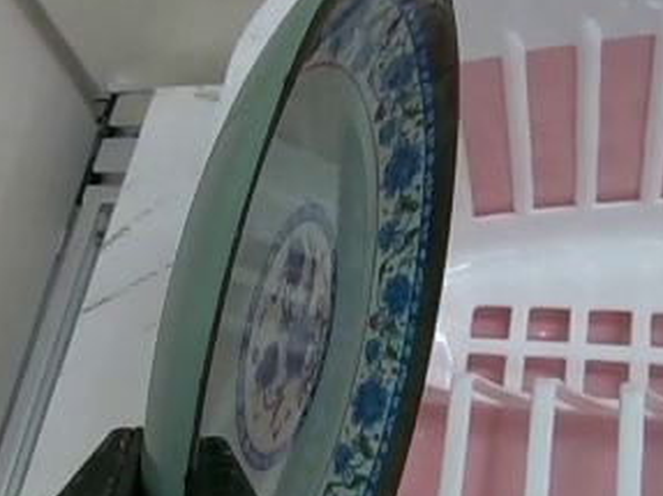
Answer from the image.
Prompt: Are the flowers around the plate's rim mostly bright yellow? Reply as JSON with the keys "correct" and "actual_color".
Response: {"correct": false, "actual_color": "blue"}

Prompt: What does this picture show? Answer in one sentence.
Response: A gripper with dark fingers is holding a plate with a blue floral rim on its edge, next to a white slotted rack.

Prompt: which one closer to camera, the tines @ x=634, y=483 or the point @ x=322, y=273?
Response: point @ x=322, y=273

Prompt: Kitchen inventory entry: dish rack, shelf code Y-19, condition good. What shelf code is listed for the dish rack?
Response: The dish rack's shelf code is Y-19.

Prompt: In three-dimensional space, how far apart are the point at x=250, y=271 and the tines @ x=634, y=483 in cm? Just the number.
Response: 16.3

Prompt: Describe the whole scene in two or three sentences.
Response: A plate with a blue floral border and a round design in its center is held upright by dark gripper fingers at the bottom of the view. To the right is a white slotted rack with pink showing through its openings. On the left is a white surface with faint grey streaks.

